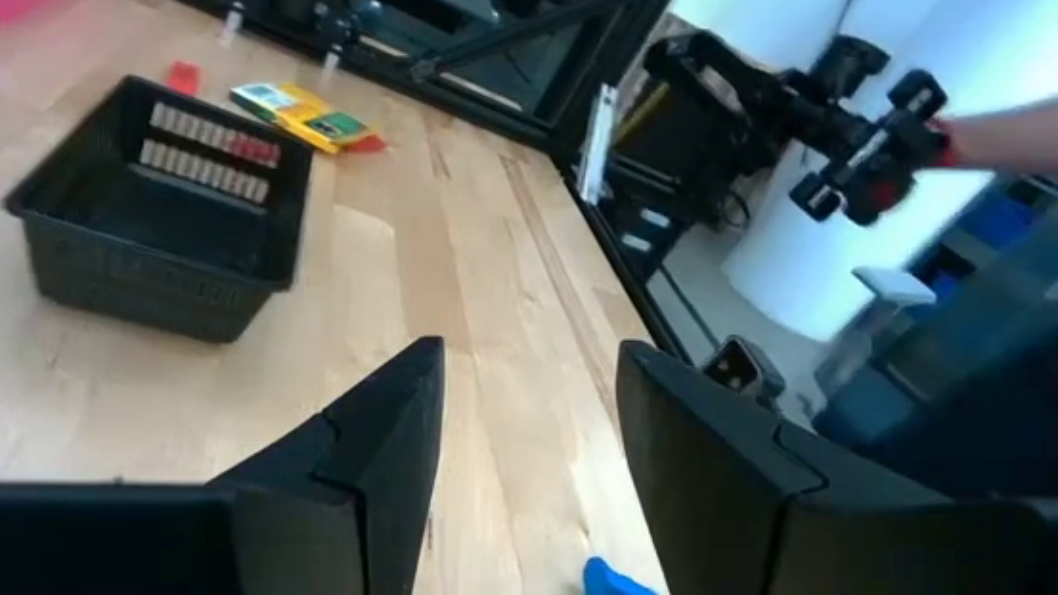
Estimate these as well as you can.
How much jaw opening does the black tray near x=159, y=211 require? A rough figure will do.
~12 centimeters
